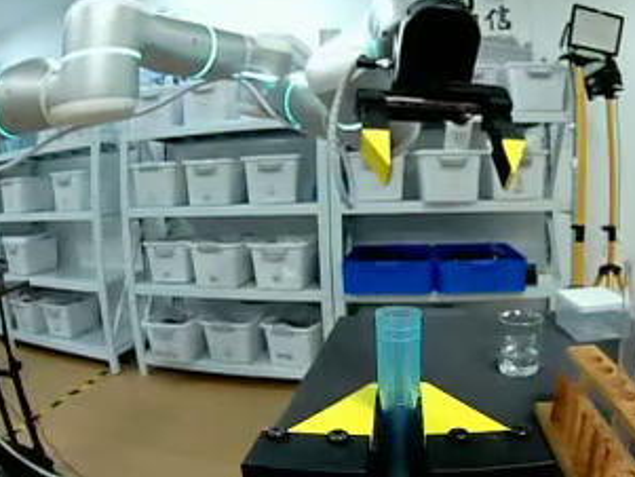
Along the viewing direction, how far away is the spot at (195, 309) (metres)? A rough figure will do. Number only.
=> 2.7
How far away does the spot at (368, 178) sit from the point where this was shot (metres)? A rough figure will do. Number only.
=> 2.1
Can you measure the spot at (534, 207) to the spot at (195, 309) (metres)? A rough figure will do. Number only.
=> 2.0
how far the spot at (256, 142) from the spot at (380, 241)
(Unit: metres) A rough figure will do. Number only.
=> 0.9
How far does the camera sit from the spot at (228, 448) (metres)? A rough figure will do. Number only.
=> 1.7
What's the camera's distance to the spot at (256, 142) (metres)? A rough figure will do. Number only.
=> 2.6
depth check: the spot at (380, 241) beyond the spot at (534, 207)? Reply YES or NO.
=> YES
